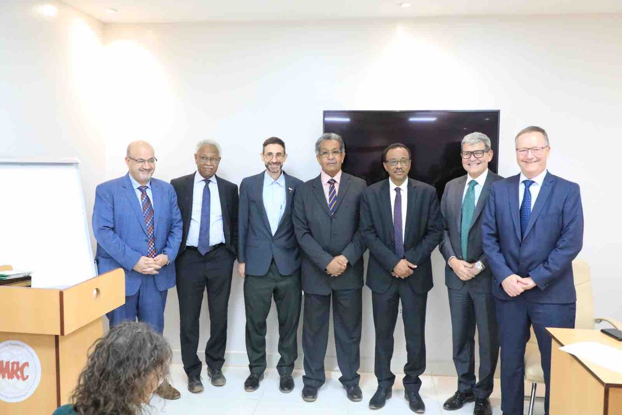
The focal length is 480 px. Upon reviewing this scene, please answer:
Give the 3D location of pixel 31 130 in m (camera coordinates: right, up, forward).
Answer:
(-1.94, 0.53, 3.36)

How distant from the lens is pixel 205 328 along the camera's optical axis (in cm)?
428

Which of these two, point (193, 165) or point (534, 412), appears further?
point (193, 165)

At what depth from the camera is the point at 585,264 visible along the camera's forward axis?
3.30 metres

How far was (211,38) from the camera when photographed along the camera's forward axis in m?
4.14

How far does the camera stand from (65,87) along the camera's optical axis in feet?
12.2

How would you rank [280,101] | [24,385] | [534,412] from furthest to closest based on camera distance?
[280,101], [534,412], [24,385]

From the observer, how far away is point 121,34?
4215mm

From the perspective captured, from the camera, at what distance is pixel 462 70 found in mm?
3934

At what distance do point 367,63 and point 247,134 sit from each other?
1.18m

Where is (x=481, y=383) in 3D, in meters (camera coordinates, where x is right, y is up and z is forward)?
(1.18, -1.21, 3.34)

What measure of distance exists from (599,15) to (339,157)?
7.72ft

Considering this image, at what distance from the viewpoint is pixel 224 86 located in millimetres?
4152

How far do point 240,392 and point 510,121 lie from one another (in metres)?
3.01

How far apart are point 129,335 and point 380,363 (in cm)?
239

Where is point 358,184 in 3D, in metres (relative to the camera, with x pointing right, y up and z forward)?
(0.36, 0.17, 3.58)

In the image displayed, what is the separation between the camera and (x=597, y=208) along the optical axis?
387 centimetres

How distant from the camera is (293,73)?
4086mm

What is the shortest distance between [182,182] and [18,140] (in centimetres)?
111

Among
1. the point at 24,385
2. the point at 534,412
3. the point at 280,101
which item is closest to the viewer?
the point at 24,385

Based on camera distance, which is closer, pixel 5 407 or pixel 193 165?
pixel 5 407

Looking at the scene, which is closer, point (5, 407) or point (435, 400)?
point (5, 407)

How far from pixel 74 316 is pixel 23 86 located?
2.03 m
